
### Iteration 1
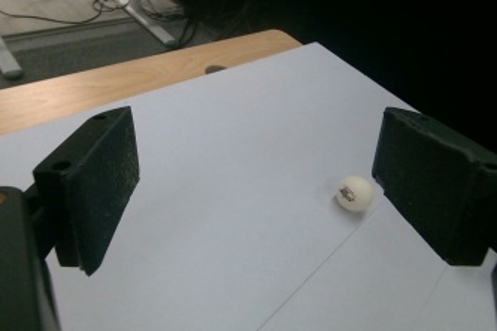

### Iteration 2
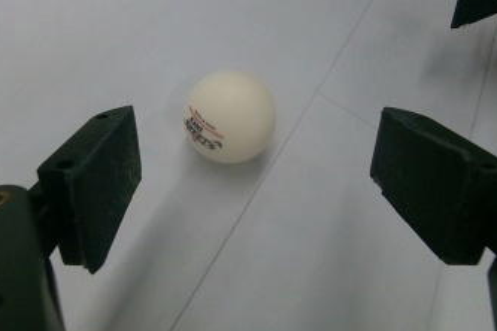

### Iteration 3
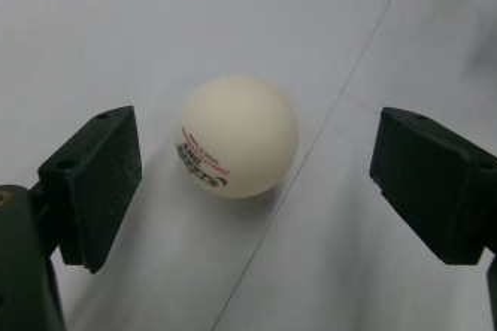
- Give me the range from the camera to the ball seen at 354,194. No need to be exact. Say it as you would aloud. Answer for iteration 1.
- thirty-five centimetres
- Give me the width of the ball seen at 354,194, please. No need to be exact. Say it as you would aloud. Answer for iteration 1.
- four centimetres
